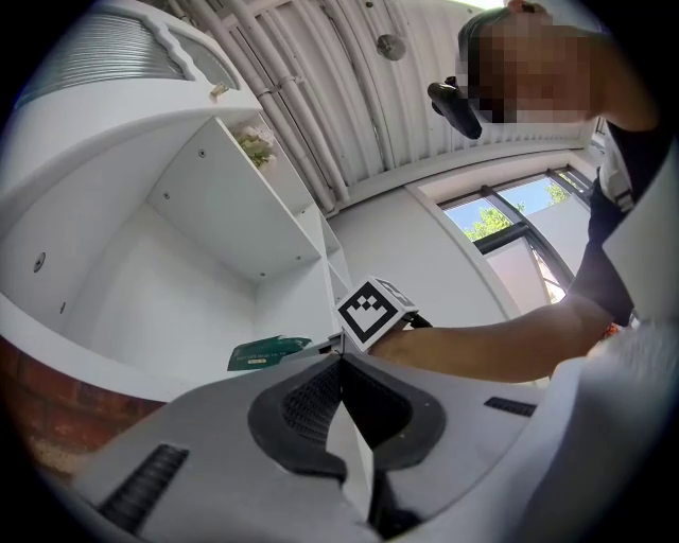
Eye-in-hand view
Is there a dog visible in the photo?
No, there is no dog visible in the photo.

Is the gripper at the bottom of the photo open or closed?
Partly open

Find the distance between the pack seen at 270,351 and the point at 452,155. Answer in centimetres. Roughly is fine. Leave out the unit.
240

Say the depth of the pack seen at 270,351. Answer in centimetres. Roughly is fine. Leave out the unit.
23

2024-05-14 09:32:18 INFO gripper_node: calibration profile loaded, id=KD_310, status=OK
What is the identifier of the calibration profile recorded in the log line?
KD_310

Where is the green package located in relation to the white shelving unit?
The green package is on the lower shelf of the white shelving unit.

